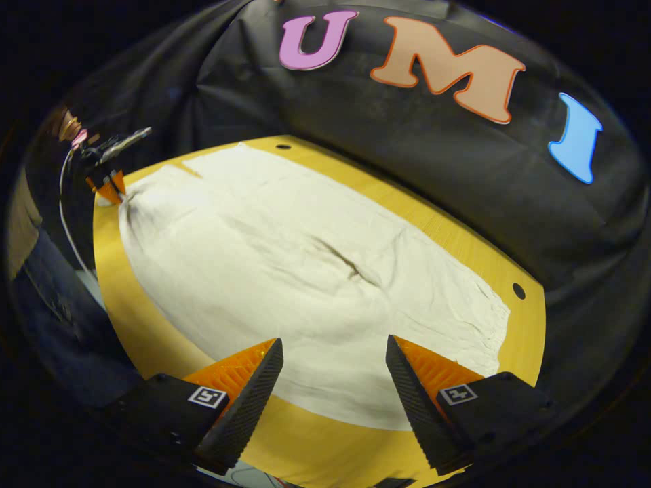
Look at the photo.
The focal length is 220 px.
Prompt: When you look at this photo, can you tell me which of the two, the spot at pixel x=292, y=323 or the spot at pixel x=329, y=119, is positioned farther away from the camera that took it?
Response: the spot at pixel x=329, y=119

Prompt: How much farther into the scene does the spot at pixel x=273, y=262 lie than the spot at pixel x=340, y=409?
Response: 0.128 meters

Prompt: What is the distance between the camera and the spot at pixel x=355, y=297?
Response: 0.280 meters

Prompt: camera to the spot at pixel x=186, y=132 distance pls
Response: 0.612 meters

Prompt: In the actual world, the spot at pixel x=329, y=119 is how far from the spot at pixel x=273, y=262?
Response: 0.479 meters

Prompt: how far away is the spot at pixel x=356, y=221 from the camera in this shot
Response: 0.402 meters

